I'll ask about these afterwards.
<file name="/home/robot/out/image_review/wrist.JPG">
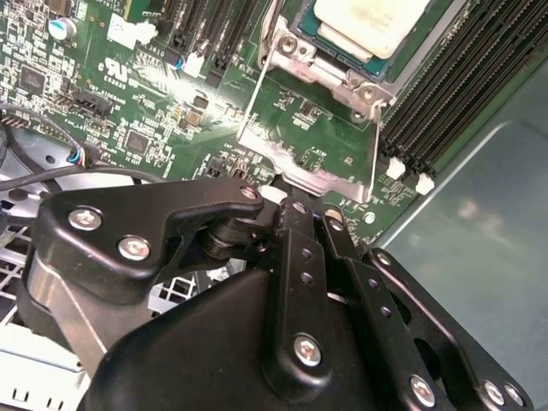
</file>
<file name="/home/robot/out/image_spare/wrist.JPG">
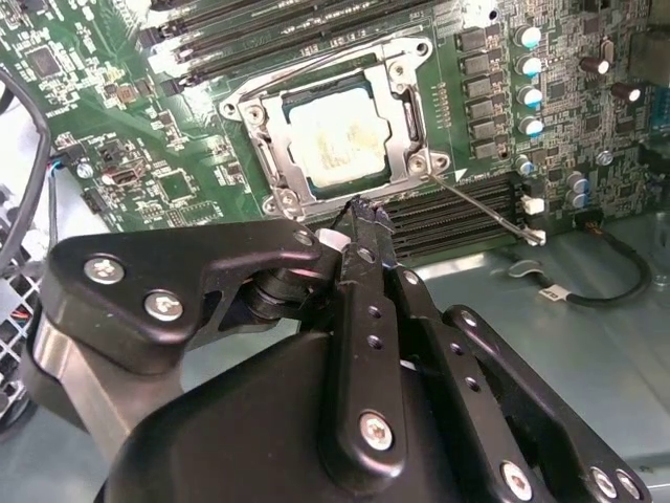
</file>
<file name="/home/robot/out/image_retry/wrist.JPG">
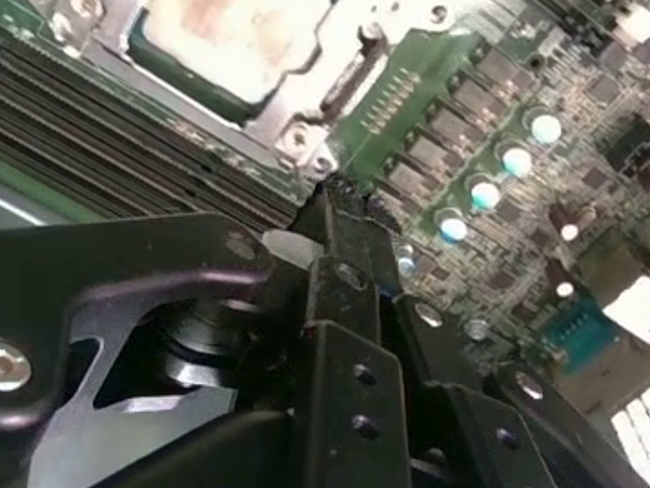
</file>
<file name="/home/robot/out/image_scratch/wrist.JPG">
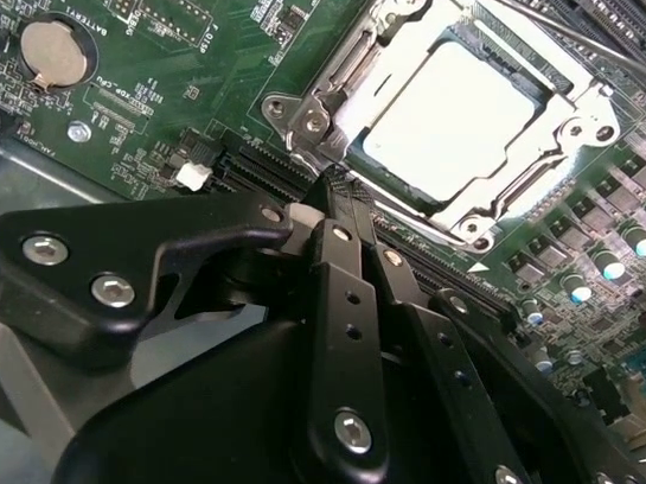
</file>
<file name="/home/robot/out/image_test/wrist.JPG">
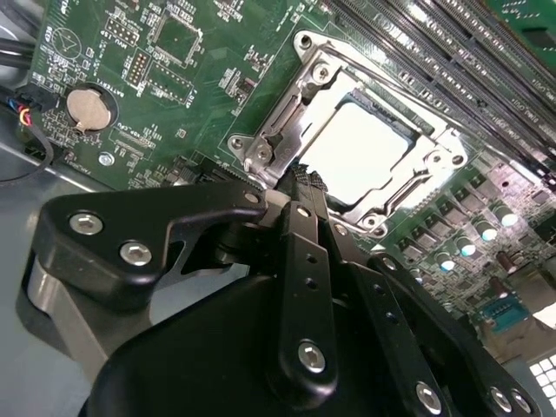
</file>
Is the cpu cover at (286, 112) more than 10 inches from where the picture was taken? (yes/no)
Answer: No
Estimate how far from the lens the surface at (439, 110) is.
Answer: About 6.2 inches
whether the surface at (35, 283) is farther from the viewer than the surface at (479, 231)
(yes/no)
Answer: No
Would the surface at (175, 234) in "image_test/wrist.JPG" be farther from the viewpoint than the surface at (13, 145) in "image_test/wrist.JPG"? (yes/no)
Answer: No
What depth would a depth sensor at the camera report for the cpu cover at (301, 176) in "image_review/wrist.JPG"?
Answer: About 6.1 inches
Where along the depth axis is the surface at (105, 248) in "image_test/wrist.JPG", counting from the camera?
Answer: About 2.7 inches
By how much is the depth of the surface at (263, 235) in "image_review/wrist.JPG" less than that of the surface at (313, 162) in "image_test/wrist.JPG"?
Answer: 2.1 inches
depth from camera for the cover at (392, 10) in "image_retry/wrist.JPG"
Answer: About 7.7 inches
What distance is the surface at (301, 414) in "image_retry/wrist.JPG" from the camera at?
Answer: About 3.3 inches
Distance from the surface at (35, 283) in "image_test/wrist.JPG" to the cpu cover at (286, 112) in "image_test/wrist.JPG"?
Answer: About 4.5 inches
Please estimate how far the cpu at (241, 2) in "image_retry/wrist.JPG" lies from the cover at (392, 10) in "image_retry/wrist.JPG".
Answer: About 1.6 inches
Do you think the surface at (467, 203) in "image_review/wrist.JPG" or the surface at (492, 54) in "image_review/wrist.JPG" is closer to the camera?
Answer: The surface at (492, 54) in "image_review/wrist.JPG"
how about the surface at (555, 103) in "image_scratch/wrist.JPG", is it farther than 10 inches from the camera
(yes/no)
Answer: No
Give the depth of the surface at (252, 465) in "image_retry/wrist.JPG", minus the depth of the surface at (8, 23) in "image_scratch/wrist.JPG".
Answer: -2.4 inches
